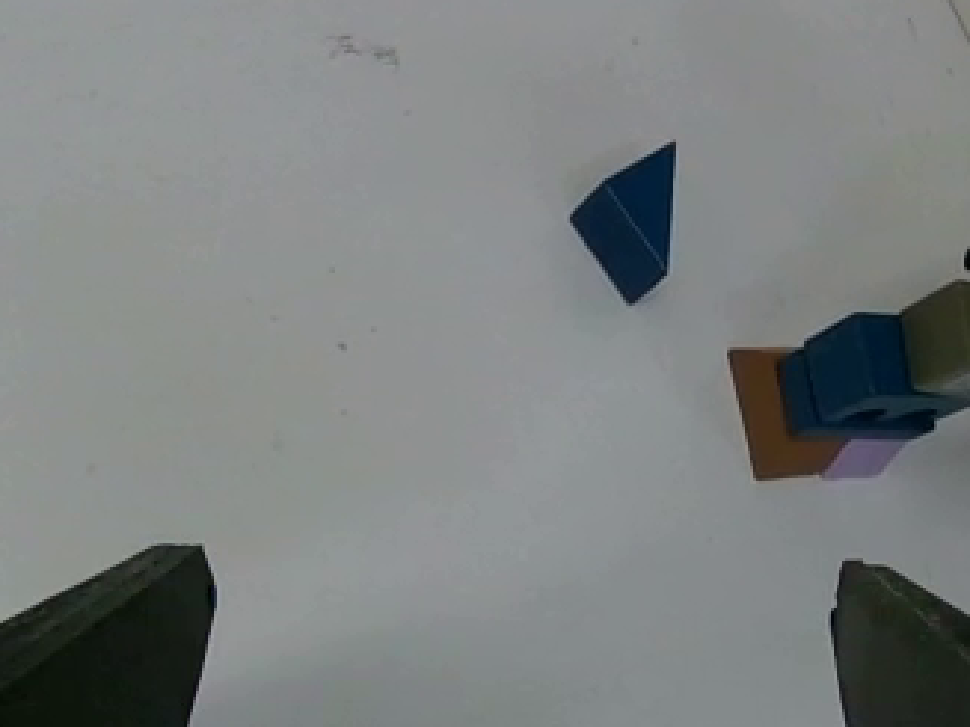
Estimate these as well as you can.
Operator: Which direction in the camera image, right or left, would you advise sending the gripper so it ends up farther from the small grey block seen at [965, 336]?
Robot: left
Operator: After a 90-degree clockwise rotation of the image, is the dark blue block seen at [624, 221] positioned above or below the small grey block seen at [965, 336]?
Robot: above
